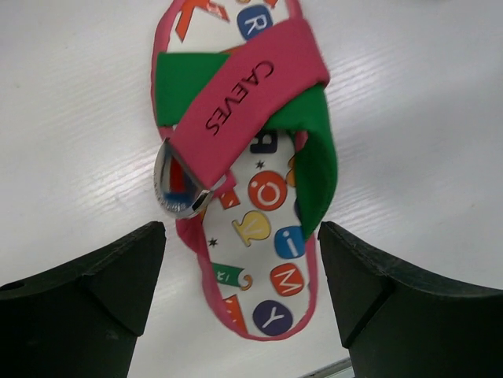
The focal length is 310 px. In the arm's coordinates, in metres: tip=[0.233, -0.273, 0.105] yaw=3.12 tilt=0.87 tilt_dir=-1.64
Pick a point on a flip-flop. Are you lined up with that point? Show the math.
Flip-flop: at (240, 74)
Where the gripper would land, going straight down: (240, 216)
Gap right in the picture ~ -0.001 m
Gap up in the picture ~ 0.078 m
Picture right, in the arm's axes = (cos(yaw), sin(yaw)) = (cos(3.12), sin(3.12)) = (-1.000, 0.022)
Picture up, in the arm's axes = (-sin(yaw), cos(yaw)) = (-0.022, -1.000)
Move = gap right * picture right + gap up * picture up = -0.001 * (-1.000, 0.022) + 0.078 * (-0.022, -1.000) = (-0.001, -0.078) m
Goal = tip + move = (0.233, -0.273) + (-0.001, -0.078) = (0.232, -0.351) m
Distance to move = sqrt((-0.001)**2 + (-0.078)**2) = 0.078 m
Lined up (within 0.02 m)? 0.078 >= 0.02, so no
